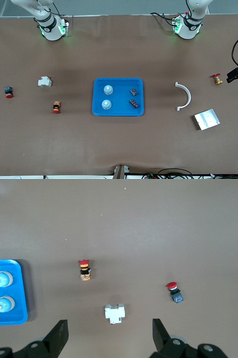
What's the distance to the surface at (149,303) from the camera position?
23.5 inches from the camera.
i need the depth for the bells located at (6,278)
Approximately 21.6 inches.
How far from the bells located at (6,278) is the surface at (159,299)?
I get 24.0 inches.
